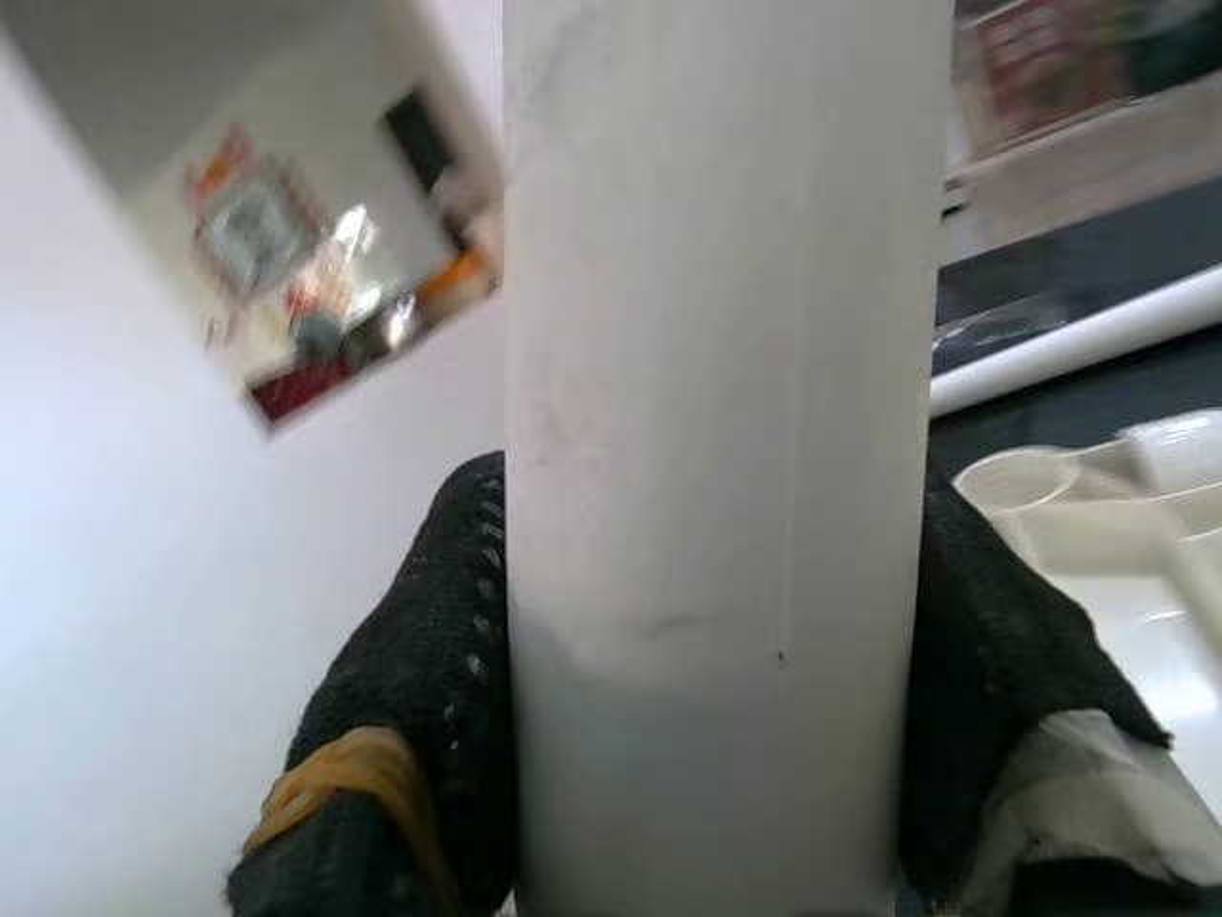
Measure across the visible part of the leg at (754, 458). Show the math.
Real span: about 3.3 cm
Endpoints: (506, 458), (923, 458)
Apparent span = 923 - 506 = 417 px
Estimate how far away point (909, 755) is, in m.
0.065
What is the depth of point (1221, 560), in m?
0.301
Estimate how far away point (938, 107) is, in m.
0.058
